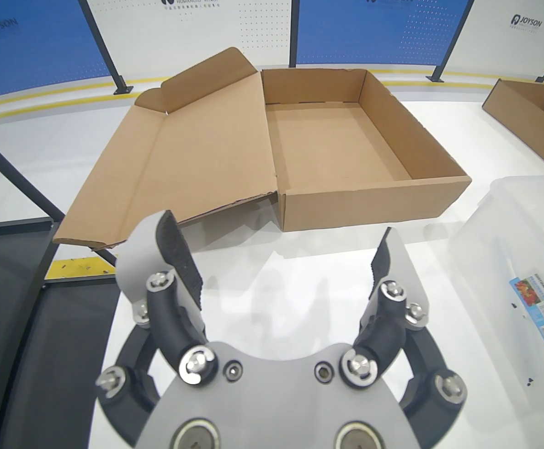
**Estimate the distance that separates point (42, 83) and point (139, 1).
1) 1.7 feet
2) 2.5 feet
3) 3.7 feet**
3

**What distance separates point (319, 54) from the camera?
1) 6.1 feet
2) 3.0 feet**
1

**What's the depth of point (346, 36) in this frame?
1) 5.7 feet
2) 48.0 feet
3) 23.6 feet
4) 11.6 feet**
1

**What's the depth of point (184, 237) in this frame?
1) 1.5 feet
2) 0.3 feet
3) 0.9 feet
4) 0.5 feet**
3

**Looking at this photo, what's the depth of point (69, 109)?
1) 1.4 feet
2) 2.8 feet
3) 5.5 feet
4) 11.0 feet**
3

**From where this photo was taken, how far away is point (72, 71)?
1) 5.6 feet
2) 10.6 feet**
1

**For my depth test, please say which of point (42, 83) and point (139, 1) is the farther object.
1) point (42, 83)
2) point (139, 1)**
1

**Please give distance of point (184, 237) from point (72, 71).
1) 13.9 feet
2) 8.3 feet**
2

